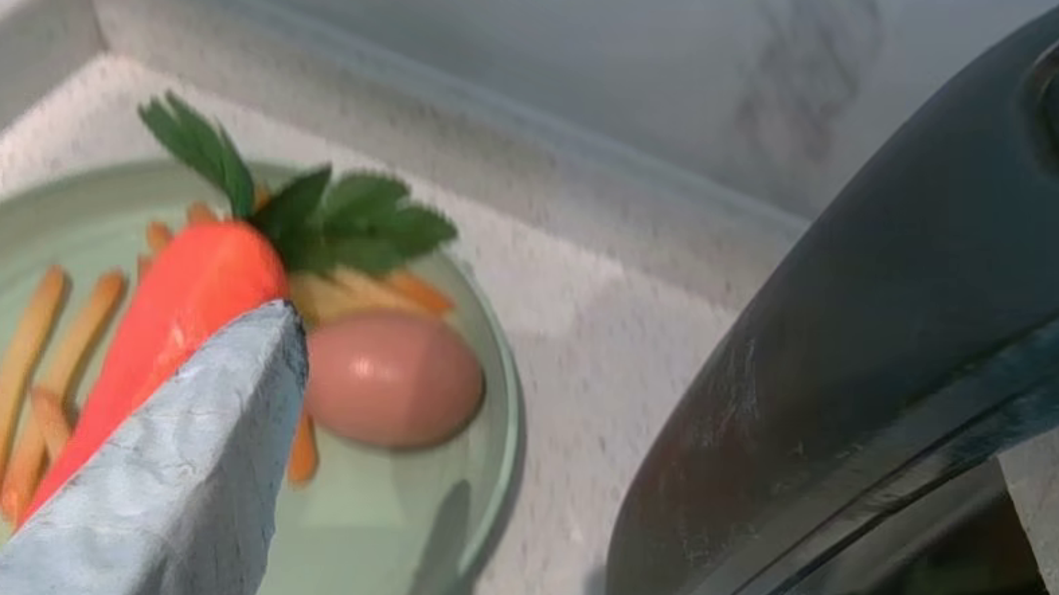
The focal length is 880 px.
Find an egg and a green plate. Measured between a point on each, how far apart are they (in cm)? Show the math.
Egg: at (397, 376), depth ≈ 26.6 cm
Green plate: at (385, 527), depth ≈ 27.5 cm
Difference in the image plane ≈ 4.8 cm
Depth difference = 27.5 - 26.6 = 0.9 cm
Total distance = √(difference in the image plane² + depth difference²) = √(4.8² + 0.9²) = 4.9 cm
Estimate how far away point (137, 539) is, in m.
0.083
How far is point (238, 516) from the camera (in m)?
0.100
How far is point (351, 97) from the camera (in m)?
0.357
